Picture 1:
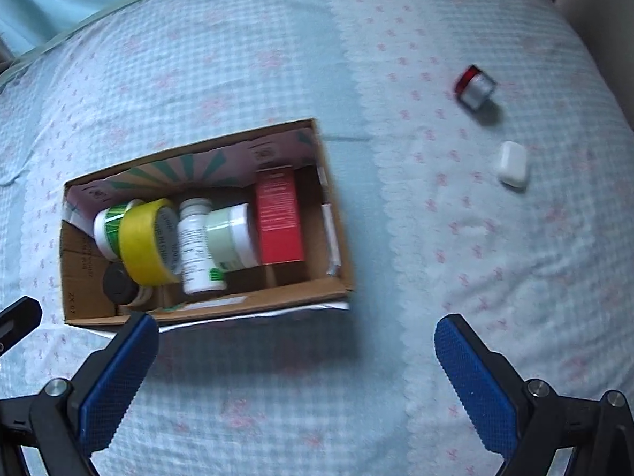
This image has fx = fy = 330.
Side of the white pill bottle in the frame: left.
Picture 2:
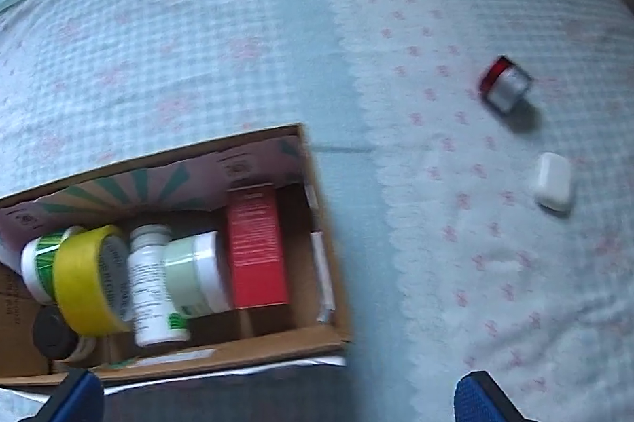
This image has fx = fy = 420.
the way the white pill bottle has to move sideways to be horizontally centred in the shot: right.
